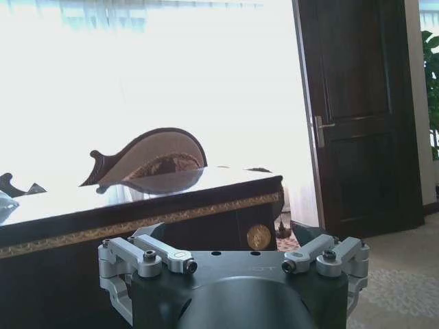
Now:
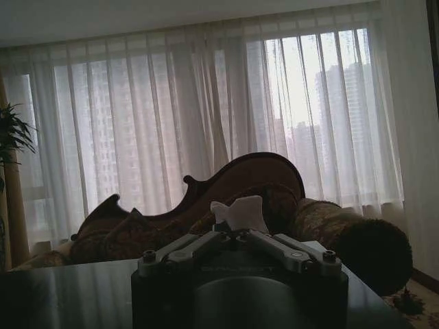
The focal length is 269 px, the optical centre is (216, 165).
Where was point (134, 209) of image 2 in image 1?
[34, 184]
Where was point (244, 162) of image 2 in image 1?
[151, 136]
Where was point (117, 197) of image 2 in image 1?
[10, 175]
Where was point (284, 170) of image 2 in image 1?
[188, 142]
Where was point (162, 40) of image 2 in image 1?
[58, 11]
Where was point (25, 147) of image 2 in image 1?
out of view
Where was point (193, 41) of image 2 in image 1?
[93, 16]
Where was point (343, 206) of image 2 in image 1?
hidden
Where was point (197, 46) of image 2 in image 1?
[99, 22]
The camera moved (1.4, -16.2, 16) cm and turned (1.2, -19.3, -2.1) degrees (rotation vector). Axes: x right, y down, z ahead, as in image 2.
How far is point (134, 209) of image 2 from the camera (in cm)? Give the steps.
In image 1: (34, 184)
Lens distortion: small
Without the rotation = (34, 184) rotated by (-1.2, 19.3, 2.1) degrees = (144, 182)
Parallax in y = 182 − 209 = -27 px
Pixels from centre = 182 − 165 = 17 px
Depth = (focal length × move down − pixels from centre × move ahead) ÷ parallax = (269 × (-16.2) − 17 × 16) ÷ (-27) = (-4357.8 − 272) ÷ (-27) = -4629.8 ÷ (-27) = 171.5 cm
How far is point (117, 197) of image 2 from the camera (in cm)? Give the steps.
In image 1: (10, 175)
Lens distortion: small
Without the rotation = (10, 175) rotated by (-1.2, 19.3, 2.1) degrees = (127, 174)
Parallax in y = 174 − 197 = -23 px
Pixels from centre = 174 − 165 = 9 px
Depth = (focal length × move down − pixels from centre × move ahead) ÷ parallax = (269 × (-16.2) − 9 × 16) ÷ (-23) = (-4357.8 − 144) ÷ (-23) = -4501.8 ÷ (-23) = 195.7 cm
